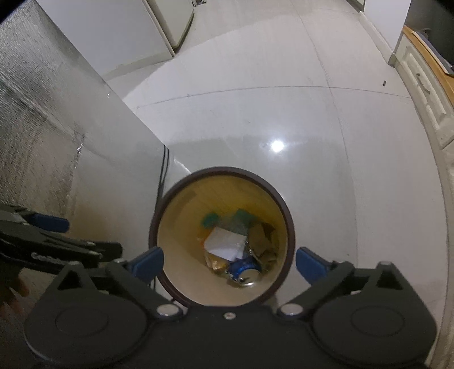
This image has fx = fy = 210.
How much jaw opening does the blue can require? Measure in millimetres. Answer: 68 mm
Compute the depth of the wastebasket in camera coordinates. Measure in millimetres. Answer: 422 mm
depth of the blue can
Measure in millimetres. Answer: 438 mm
